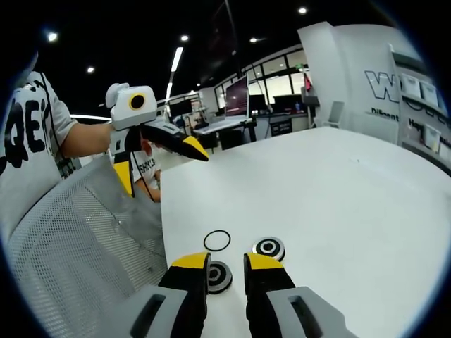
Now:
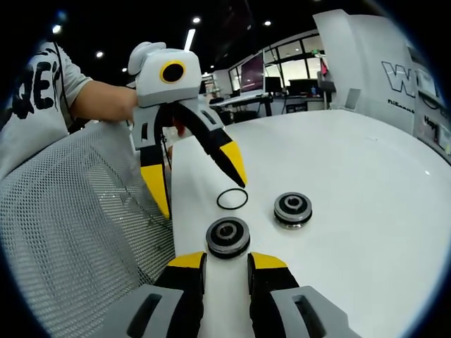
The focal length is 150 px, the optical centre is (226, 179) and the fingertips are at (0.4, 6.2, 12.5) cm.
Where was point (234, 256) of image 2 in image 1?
[220, 292]
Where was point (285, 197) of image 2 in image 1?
[261, 242]
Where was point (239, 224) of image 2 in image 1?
[223, 268]
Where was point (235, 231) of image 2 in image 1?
[219, 274]
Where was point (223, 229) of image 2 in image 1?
[210, 272]
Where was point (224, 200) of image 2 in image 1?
[210, 242]
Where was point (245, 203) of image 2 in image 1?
[228, 245]
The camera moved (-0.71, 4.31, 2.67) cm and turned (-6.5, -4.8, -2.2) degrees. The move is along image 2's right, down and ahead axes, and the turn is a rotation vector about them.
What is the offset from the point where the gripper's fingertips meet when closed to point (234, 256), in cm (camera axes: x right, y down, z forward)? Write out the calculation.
Same point in image 1: (220, 292)
Lens distortion: too large to triangulate
Depth by eye: about 12.4 cm
Right of the camera: about 0.7 cm
Down from the camera: about 7.0 cm
Offset = (right, down, depth) - fingertips = (0.7, 7.0, 12.4) - (0.4, 6.2, 12.5) = (0.3, 0.8, -0.1) cm
Would the fingertips close on that exact spot? yes
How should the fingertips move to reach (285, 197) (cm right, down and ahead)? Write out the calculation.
Same point in image 1: (261, 242)
Lens distortion: too large to triangulate
Depth by eye: about 15.9 cm
Right of the camera: about 6.5 cm
Down from the camera: about 2.0 cm
Offset = (right, down, depth) - fingertips = (6.5, 2.0, 15.9) - (0.4, 6.2, 12.5) = (6.1, -4.2, 3.4) cm
Would the fingertips close on that exact spot? no
